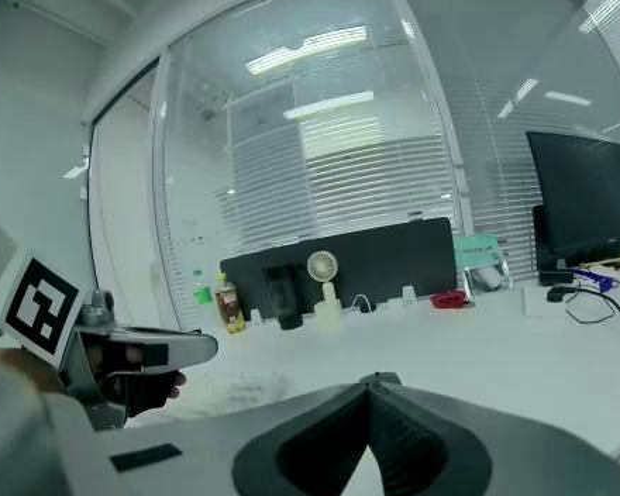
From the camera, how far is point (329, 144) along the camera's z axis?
29.05 inches

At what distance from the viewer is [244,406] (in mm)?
265

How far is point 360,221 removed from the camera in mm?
704

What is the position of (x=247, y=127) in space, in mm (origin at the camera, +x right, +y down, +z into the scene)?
(-267, -484, 845)

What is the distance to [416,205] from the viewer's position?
64.1 centimetres

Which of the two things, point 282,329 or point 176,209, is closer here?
point 282,329

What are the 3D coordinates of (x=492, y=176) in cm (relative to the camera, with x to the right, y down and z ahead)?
(57.2, -26.1, 52.7)

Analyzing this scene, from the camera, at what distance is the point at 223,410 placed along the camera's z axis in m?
0.265

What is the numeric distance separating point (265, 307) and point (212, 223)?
42.2 cm

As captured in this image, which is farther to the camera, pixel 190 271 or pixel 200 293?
pixel 190 271

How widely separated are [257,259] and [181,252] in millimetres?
456

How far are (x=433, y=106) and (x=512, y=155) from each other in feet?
1.057

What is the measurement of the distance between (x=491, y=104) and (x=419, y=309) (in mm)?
771

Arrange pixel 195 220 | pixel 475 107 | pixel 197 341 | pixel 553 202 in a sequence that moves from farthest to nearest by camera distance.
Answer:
pixel 195 220
pixel 475 107
pixel 553 202
pixel 197 341

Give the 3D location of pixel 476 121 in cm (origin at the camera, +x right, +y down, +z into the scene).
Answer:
(52.9, -46.1, 54.2)

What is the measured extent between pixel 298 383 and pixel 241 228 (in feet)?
2.123

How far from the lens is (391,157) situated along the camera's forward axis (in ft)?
2.190

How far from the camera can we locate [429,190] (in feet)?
2.053

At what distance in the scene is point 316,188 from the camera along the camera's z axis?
0.752m

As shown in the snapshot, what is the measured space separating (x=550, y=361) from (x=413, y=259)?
45.1cm

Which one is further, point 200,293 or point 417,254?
point 200,293

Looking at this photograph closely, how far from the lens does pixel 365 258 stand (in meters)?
0.629

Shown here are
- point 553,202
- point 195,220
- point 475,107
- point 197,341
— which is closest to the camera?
point 197,341
